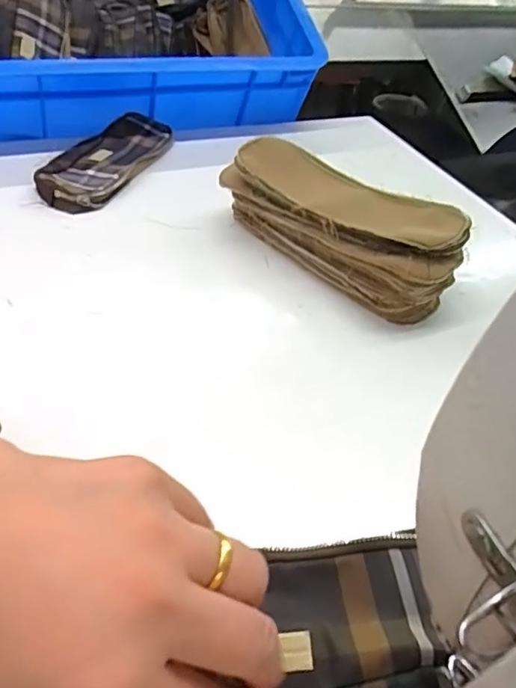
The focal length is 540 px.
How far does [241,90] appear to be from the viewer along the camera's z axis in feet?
2.000

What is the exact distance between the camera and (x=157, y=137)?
1.896ft

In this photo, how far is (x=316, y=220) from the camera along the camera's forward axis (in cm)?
41.9

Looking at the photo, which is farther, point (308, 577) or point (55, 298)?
point (55, 298)

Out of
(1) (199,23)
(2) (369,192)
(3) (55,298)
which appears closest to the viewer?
(3) (55,298)

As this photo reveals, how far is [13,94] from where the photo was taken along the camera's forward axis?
1.705 feet

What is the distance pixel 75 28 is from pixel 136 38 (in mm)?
82

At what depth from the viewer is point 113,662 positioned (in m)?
0.152

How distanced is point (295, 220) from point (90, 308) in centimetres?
17.0

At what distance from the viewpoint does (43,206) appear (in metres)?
0.476

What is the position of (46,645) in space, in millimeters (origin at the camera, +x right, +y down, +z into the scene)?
(-58, 83, 150)

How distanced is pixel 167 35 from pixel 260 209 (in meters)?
0.415

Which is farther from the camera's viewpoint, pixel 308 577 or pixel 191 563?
pixel 308 577

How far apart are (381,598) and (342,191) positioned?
0.310 m

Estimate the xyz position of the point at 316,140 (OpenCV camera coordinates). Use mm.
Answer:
(68, -237, 631)

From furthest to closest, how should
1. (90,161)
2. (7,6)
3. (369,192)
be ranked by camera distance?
(7,6), (90,161), (369,192)

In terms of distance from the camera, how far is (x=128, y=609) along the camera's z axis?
0.156 m

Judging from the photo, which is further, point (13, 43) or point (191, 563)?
point (13, 43)

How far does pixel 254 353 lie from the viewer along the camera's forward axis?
15.80 inches

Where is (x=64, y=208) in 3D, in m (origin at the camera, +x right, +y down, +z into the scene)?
(-0.169, -0.119, 0.475)

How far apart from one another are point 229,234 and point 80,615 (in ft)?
1.202

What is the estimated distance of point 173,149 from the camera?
57.7cm

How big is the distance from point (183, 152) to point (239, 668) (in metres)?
0.515
